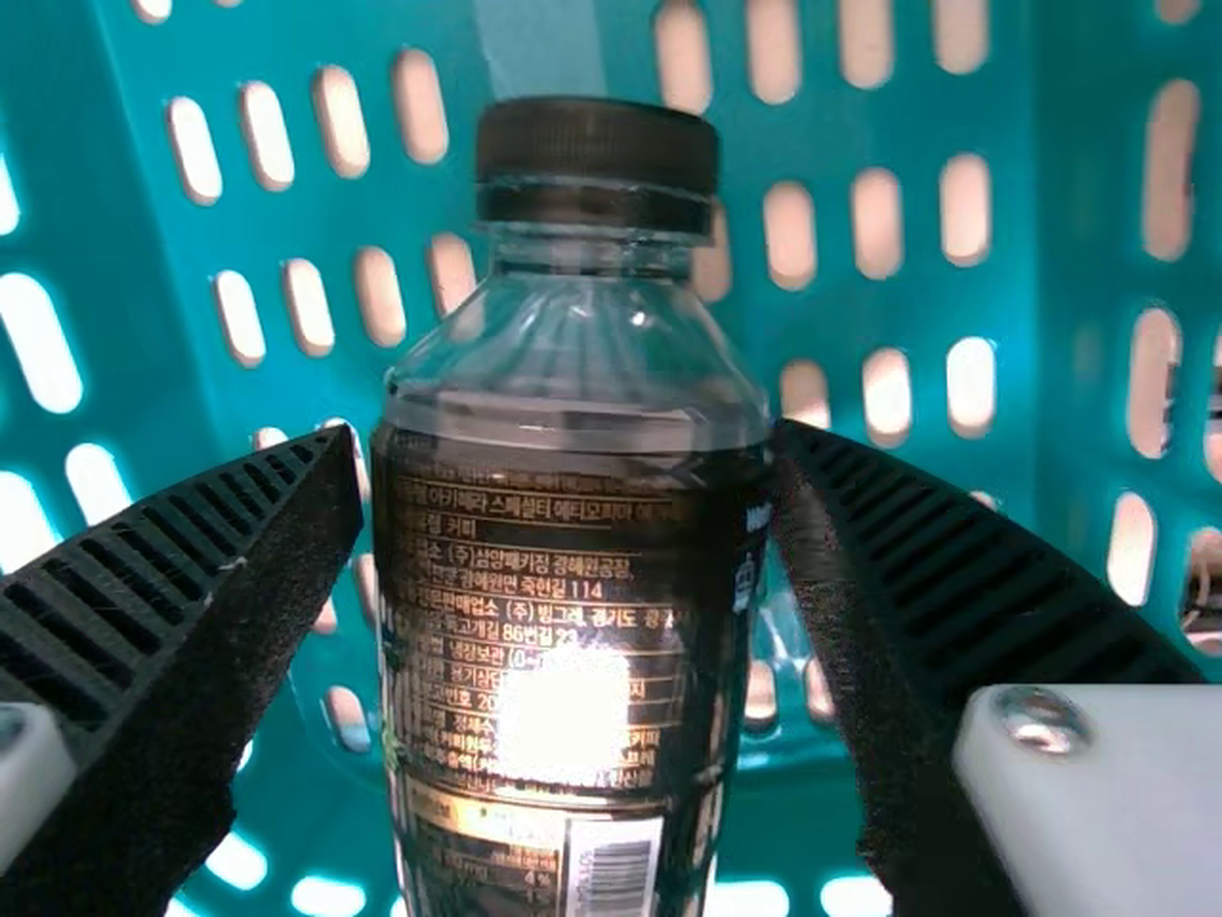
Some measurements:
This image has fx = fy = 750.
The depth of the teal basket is 15.6 centimetres.
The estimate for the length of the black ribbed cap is 3.7 centimetres.
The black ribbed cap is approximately 1.7 centimetres in width.
